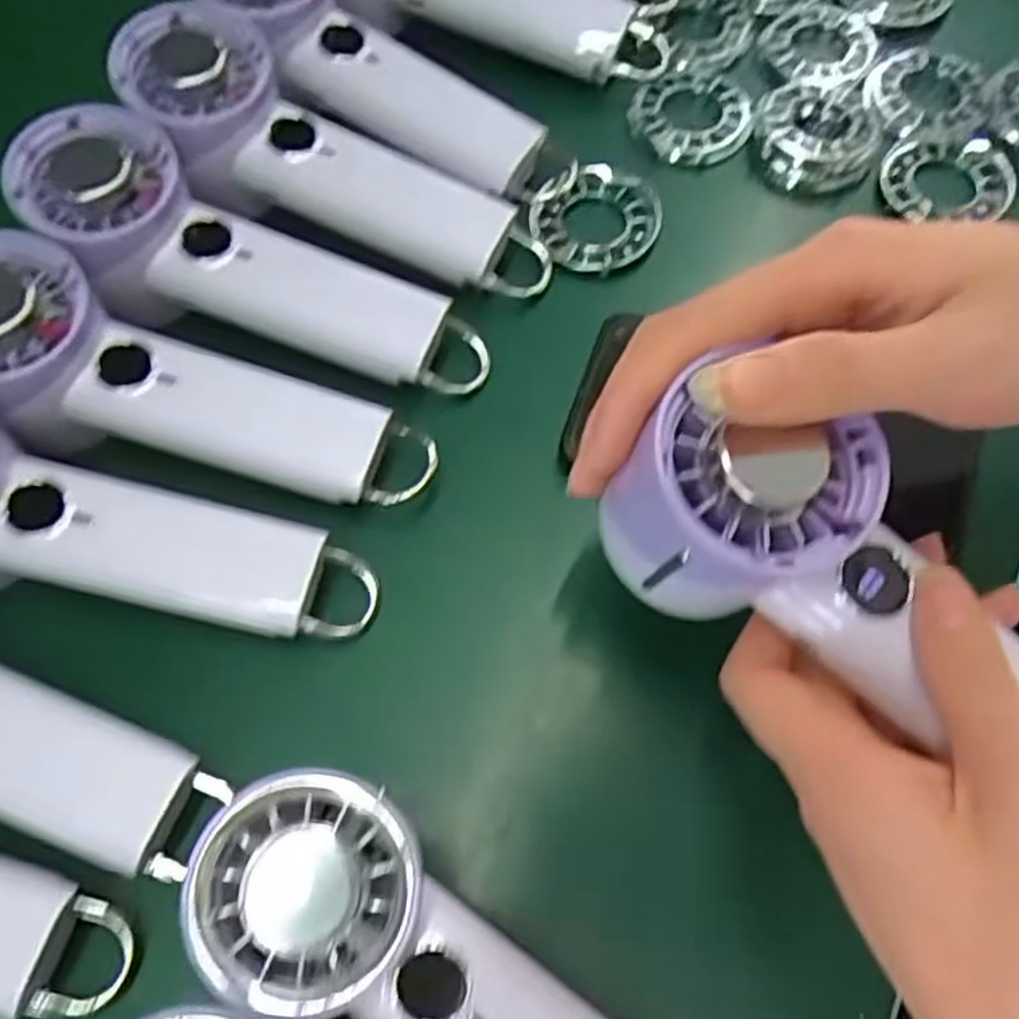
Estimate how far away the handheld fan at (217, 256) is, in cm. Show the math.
Edges: (19, 131), (470, 397)
True size ≈ 21.2 cm
Size in pixels = √((470 - 19)² + (397 - 131)²) = 524 px
Focal length ≈ 810 px
Distance = focal length · true size / size in pixels = 810 · 21.2 / 524 = 32.8 cm
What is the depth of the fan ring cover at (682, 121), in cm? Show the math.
Edges: (627, 119), (752, 119)
True size ≈ 6.0 cm
Size in pixels = 752 - 627 = 125 px
Distance = focal length · true size / size in pixels = 810 · 6.0 / 125 = 38.9 cm
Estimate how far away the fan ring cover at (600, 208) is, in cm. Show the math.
Edges: (527, 220), (662, 220)
True size ≈ 6.1 cm
Size in pixels = 662 - 527 = 135 px
Distance = focal length · true size / size in pixels = 810 · 6.1 / 135 = 36.6 cm
